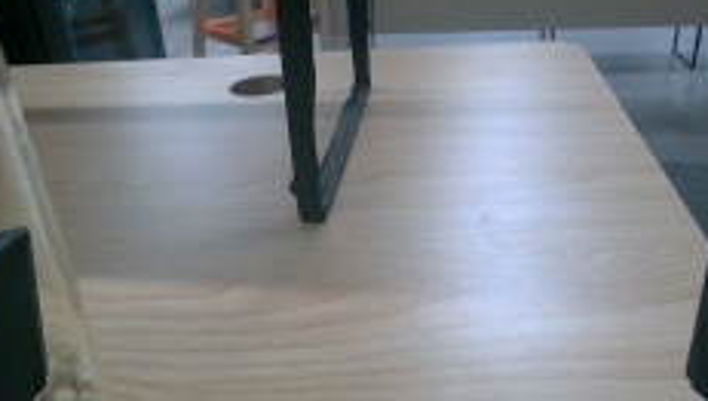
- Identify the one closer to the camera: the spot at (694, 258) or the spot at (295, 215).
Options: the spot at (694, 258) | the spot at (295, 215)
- the spot at (694, 258)
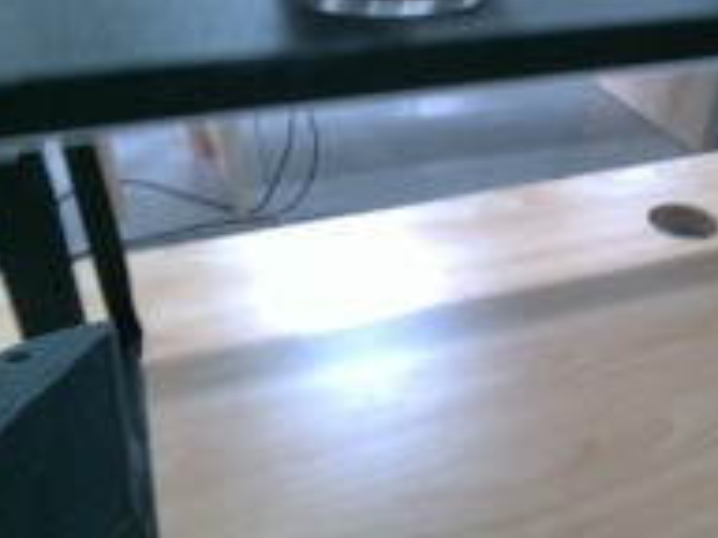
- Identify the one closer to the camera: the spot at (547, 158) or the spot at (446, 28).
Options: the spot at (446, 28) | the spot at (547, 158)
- the spot at (446, 28)
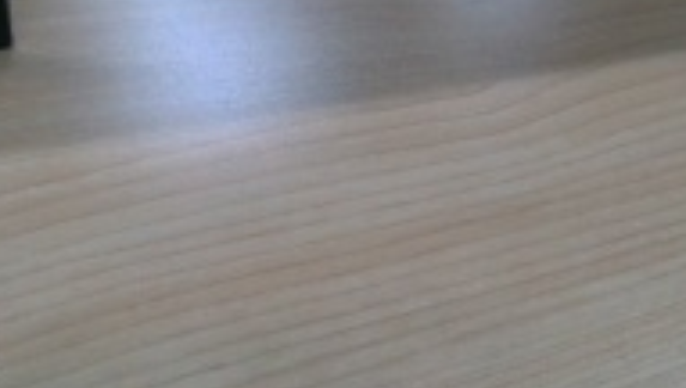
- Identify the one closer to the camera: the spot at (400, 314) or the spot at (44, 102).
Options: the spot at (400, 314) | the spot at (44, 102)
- the spot at (400, 314)
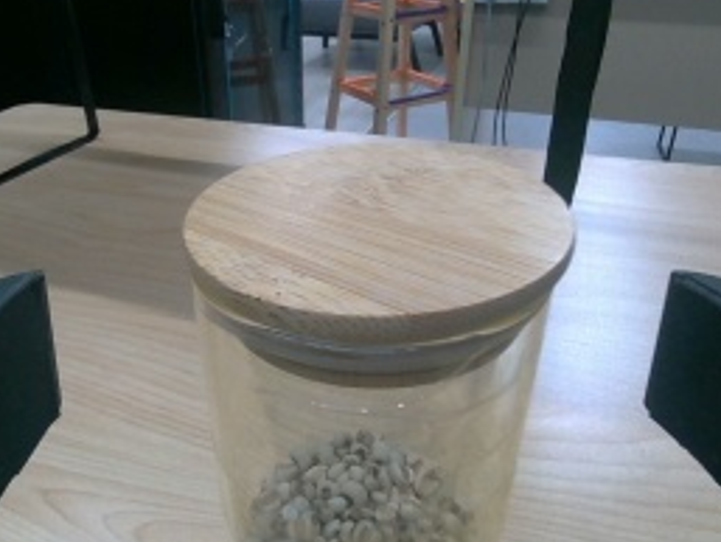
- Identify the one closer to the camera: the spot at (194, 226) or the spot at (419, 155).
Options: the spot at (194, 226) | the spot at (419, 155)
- the spot at (194, 226)
